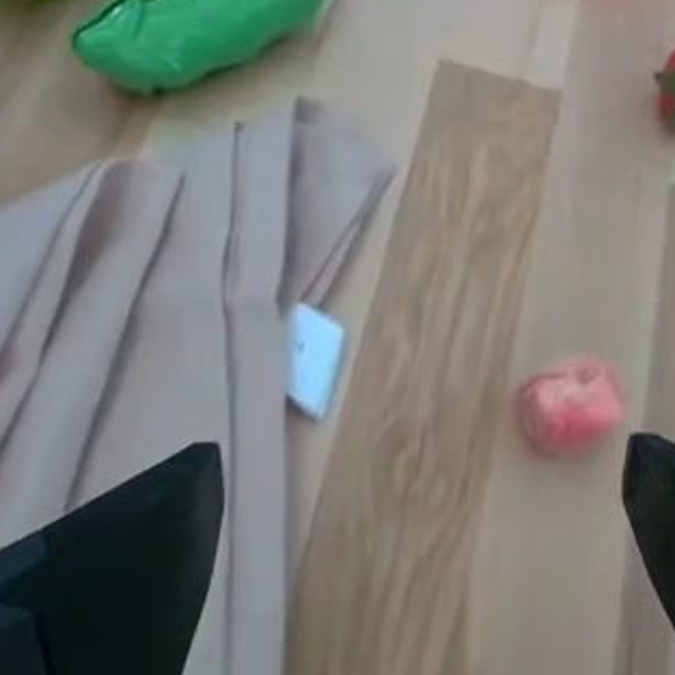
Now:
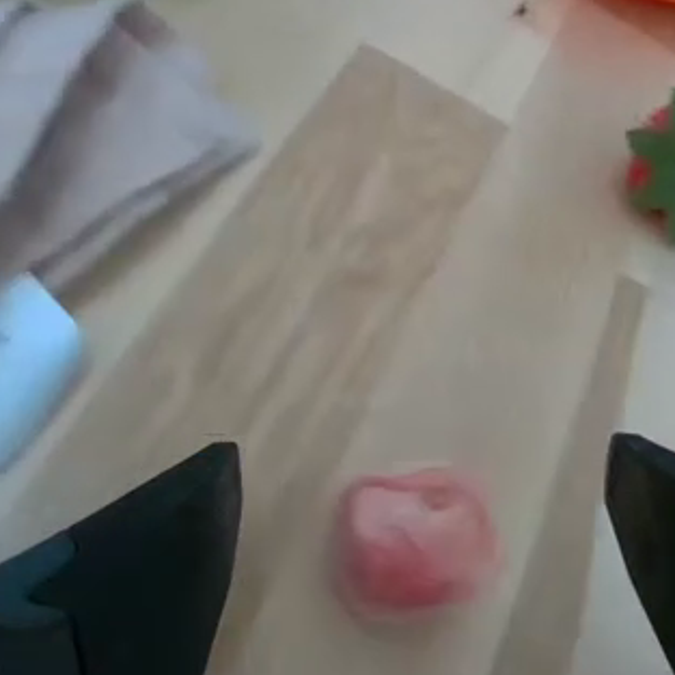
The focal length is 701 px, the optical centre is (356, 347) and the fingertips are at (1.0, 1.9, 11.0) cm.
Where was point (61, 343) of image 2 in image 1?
[335, 341]
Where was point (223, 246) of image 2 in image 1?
[398, 245]
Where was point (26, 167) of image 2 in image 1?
[286, 243]
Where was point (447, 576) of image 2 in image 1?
[599, 419]
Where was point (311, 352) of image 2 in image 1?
[473, 301]
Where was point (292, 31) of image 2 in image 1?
[389, 66]
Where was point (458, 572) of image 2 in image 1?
[605, 415]
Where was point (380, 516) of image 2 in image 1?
[553, 396]
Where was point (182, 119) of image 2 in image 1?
[350, 171]
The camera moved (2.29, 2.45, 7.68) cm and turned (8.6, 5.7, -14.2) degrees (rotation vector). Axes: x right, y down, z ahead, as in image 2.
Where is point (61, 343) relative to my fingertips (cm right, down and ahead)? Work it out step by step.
Match in image 1: (335, 341)
Lens distortion: small
Without the rotation = (335, 341) rotated by (-8.6, -5.7, 14.2) degrees = (254, 432)
Shift in x = 254 - 61 = 193 px
Pixels from centre = 254 - 356 = -102 px
Depth = (focal length × move right - pixels from centre × move ahead) / shift = (701 × 2.29 - (-102) × 7.68) / 193 = (1605.29 - (-783.36)) / 193 = 2388.65 / 193 = 12.4 cm
Right of the camera = (x - centre x) × depth / focal length = (61 - 356) × 12.4 / 701 = -5.2 cm
Down from the camera = (y - centre y) × depth / focal length = (343 - 347) × 12.4 / 701 = -0.1 cm
From the fingertips = (right, down, depth) - fingertips = (-5.2, -0.1, 12.4) - (1.0, 1.9, 11.0) = (-6.2, -2.0, 1.4) cm
If I closed now, would that point be between the fingertips? no
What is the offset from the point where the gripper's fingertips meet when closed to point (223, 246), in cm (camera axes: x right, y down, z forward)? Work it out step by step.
Match in image 1: (398, 245)
Lens distortion: small
Without the rotation = (398, 245) rotated by (-8.6, -5.7, 14.2) degrees = (339, 355)
Shift in x = 339 - 223 = 116 px
Pixels from centre = 339 - 356 = -17 px
Depth = (focal length × move right - pixels from centre × move ahead) / shift = (701 × 2.29 - (-17) × 7.68) / 116 = (1605.29 - (-130.56)) / 116 = 1735.85 / 116 = 15.0 cm
Right of the camera = (x - centre x) × depth / focal length = (223 - 356) × 15.0 / 701 = -2.8 cm
Down from the camera = (y - centre y) × depth / focal length = (246 - 347) × 15.0 / 701 = -2.2 cm
From the fingertips = (right, down, depth) - fingertips = (-2.8, -2.2, 15.0) - (1.0, 1.9, 11.0) = (-3.8, -4.1, 4.0) cm
If I closed now, would that point be between the fingertips? no
